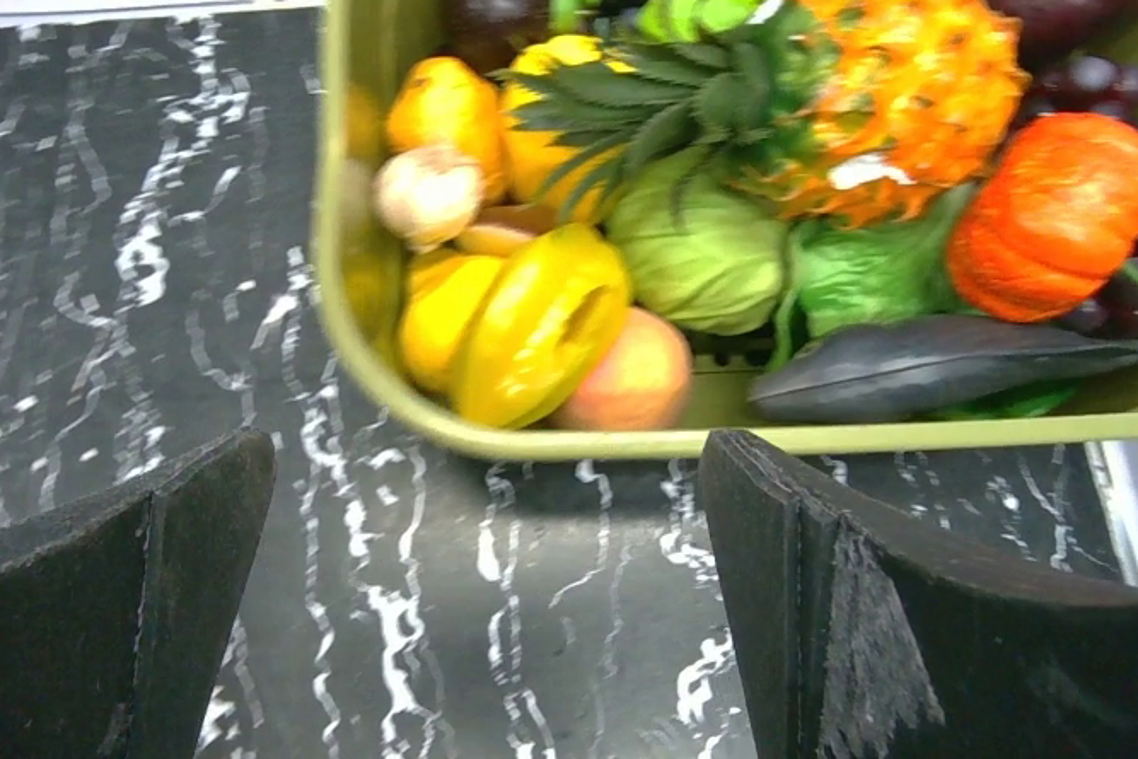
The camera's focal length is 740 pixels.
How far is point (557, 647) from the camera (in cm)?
38.3
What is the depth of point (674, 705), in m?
0.377
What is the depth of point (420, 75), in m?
0.353
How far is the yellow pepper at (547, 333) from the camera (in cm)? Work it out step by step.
True size ≈ 5.5 cm
Edge pixels: (485, 298), (598, 362)
Size in the image = √((598 - 485)² + (362 - 298)²) = 130 px
Depth = focal length · true size / size in the image = 740 · 5.5 / 130 = 31.3 cm
